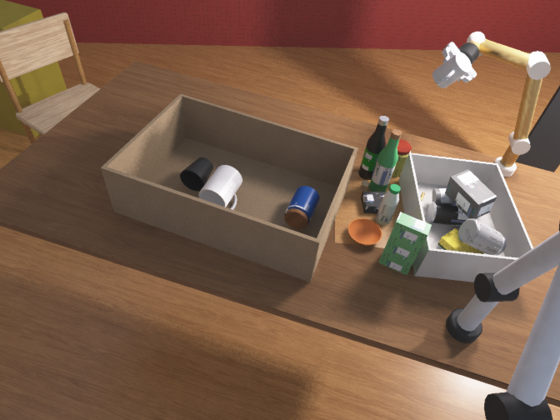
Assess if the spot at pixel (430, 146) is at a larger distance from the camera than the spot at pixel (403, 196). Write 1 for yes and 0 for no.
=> 1
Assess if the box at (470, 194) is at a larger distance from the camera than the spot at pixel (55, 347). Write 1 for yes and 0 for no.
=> 0
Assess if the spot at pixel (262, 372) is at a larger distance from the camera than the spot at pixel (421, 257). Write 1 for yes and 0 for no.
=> 1
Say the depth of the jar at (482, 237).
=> 111 cm.
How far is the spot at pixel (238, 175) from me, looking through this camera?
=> 124 cm.
